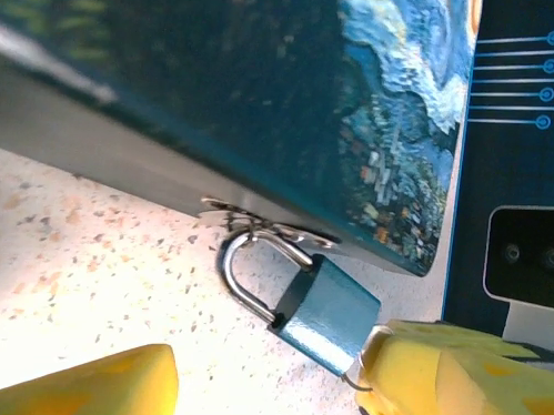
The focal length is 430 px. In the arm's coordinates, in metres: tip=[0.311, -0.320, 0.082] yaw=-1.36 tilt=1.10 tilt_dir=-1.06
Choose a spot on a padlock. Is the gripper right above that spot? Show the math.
Padlock: at (325, 314)
Going straight down, the gripper lands at: (97, 302)
Gap right in the picture ~ 0.018 m
Gap up in the picture ~ 0.003 m
Picture right, in the arm's axes = (cos(yaw), sin(yaw)) = (cos(-1.36), sin(-1.36)) = (0.209, -0.978)
Picture up, in the arm's axes = (-sin(yaw), cos(yaw)) = (0.978, 0.209)
Move = gap right * picture right + gap up * picture up = 0.018 * (0.209, -0.978) + 0.003 * (0.978, 0.209) = (0.007, -0.017) m
New position = tip + move = (0.311, -0.320) + (0.007, -0.017) = (0.318, -0.337) m
Length of the move = sqrt(0.007**2 + (-0.017)**2) = 0.018 m
Lined up (within 0.02 m)? 0.018 < 0.02, so yes
